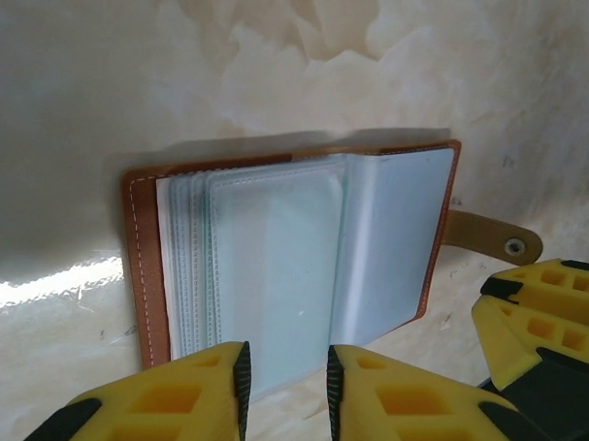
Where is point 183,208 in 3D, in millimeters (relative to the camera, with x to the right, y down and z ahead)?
(-33, -3, 113)

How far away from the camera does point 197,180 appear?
11.2 centimetres

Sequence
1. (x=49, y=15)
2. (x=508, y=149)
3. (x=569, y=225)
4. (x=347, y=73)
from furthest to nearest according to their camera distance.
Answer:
(x=569, y=225)
(x=508, y=149)
(x=347, y=73)
(x=49, y=15)

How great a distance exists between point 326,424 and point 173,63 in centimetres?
20.4

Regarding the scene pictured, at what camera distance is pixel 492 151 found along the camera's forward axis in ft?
0.73

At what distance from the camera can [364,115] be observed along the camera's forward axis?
0.510ft

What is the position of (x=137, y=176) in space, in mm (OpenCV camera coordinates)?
(-45, -13, 109)

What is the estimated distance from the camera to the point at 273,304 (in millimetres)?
145

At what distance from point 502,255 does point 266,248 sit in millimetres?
128

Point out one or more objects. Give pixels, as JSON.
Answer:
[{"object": "clear sleeves", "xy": [274, 267]}]

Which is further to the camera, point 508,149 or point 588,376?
point 508,149

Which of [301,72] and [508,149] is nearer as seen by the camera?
[301,72]

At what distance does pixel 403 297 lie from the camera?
0.655ft

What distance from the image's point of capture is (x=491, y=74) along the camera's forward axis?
197 mm

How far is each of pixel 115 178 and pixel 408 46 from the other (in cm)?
12.4

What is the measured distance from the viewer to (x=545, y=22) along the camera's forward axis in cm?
21.1

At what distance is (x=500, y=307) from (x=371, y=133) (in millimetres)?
103

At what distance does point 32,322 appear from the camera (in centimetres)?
10.7
